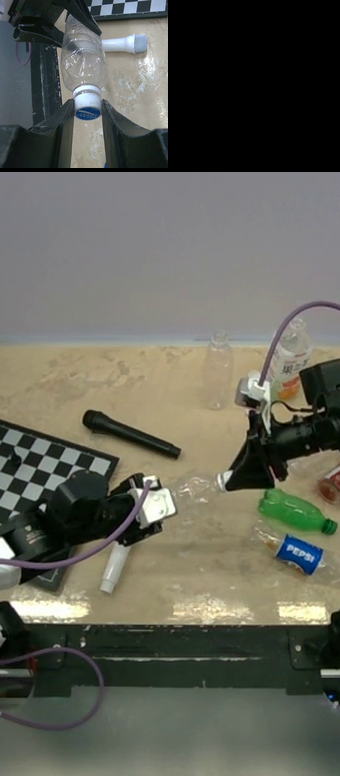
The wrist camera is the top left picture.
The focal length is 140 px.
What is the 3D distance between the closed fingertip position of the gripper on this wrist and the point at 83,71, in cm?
3.5

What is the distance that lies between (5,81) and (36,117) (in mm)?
211

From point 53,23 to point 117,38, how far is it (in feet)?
0.598

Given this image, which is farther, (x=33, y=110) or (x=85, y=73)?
(x=33, y=110)

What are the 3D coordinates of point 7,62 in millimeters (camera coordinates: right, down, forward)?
(-304, -87, 561)

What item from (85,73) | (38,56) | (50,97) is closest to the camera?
(85,73)

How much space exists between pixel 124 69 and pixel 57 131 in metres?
0.338

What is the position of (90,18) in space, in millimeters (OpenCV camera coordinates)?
(11, -108, 227)

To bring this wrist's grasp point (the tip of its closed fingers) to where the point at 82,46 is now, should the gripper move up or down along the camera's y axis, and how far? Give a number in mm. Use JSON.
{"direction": "up", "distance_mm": 67}

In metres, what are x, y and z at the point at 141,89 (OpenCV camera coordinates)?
(0.148, 0.015, 0.350)

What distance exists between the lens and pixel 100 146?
1.193ft

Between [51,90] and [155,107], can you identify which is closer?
[155,107]

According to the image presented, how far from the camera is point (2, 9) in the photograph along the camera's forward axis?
0.440 feet

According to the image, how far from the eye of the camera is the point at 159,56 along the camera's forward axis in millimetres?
347

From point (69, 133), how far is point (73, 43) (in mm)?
115

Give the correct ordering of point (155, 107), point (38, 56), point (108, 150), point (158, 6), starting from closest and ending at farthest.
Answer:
point (108, 150) → point (155, 107) → point (158, 6) → point (38, 56)

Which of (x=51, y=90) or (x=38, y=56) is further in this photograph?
(x=38, y=56)

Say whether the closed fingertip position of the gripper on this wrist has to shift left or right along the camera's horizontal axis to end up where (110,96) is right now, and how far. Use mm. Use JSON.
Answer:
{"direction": "right", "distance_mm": 69}

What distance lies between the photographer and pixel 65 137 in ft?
0.294

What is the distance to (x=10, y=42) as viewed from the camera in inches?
22.82

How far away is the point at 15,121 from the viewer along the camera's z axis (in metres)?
0.487

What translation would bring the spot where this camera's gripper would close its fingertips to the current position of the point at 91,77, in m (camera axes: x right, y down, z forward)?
(0.003, -0.028, 0.006)

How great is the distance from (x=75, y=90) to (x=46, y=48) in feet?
1.308

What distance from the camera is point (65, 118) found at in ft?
0.306

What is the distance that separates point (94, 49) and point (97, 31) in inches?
2.77

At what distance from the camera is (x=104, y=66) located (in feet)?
0.554

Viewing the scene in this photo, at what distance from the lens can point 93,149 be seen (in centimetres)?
36.9
